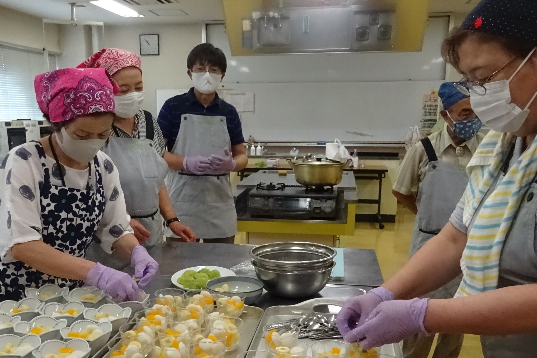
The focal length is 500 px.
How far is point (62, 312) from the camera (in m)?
1.40
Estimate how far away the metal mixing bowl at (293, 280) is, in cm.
158.3
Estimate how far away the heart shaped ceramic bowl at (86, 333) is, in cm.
125.4
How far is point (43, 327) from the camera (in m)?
1.28
